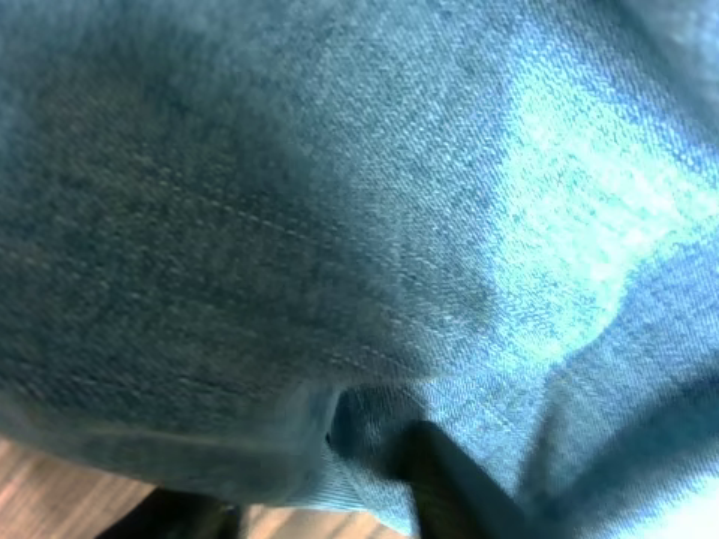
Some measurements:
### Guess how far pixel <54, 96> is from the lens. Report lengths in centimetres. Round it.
7 centimetres

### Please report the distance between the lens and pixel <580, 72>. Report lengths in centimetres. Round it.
9 centimetres

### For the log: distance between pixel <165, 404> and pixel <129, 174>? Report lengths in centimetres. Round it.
4 centimetres

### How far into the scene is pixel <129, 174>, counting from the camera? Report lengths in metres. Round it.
0.08 metres

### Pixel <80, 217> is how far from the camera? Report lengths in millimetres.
76 millimetres

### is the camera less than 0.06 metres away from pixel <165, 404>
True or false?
False

